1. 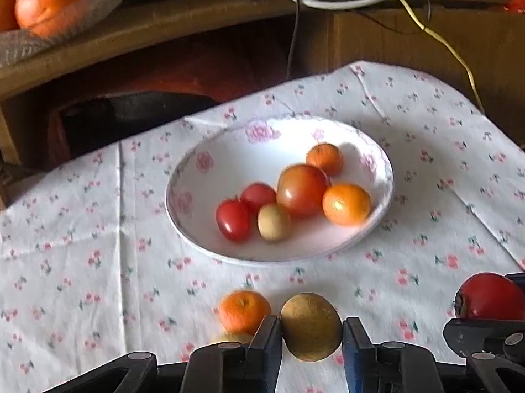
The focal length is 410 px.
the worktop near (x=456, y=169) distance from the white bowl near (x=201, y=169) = 24 cm
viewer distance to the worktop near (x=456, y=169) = 38 cm
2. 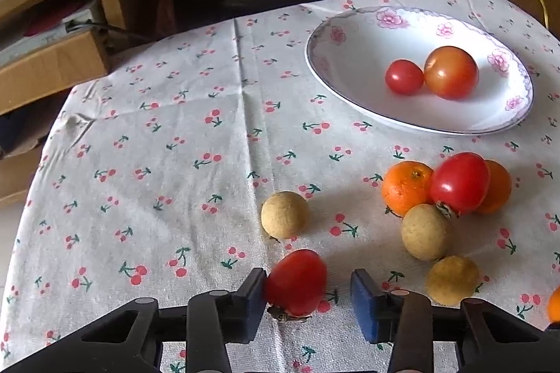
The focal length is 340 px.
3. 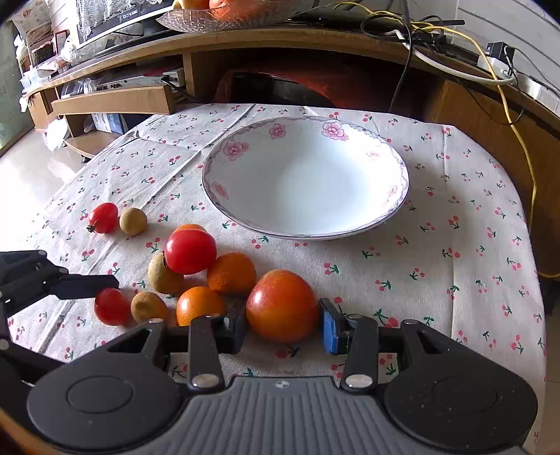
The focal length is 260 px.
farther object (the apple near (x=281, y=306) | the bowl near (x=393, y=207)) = the bowl
